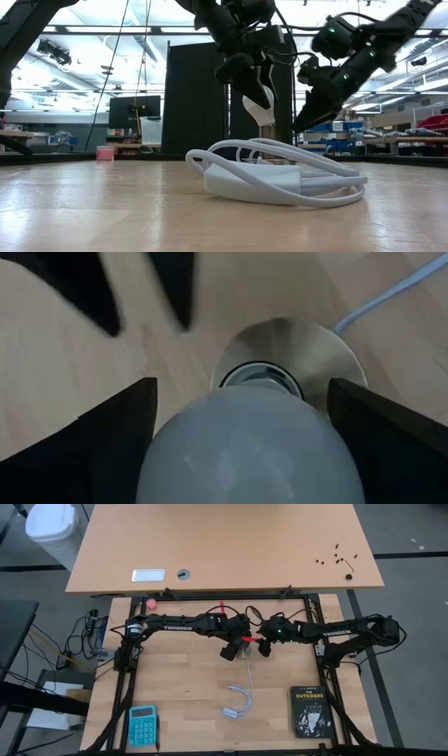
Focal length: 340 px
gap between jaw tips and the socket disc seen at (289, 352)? 12.2 centimeters
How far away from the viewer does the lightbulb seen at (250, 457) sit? 7.5 centimeters
